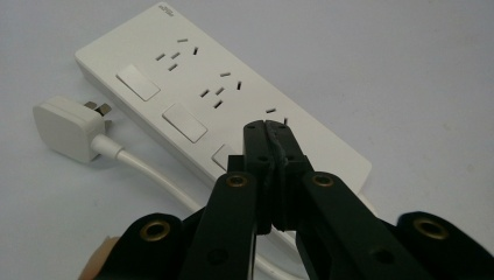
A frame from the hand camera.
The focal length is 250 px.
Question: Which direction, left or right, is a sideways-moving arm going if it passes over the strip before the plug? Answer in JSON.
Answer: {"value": "left"}

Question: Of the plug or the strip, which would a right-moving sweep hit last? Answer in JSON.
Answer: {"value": "the strip"}

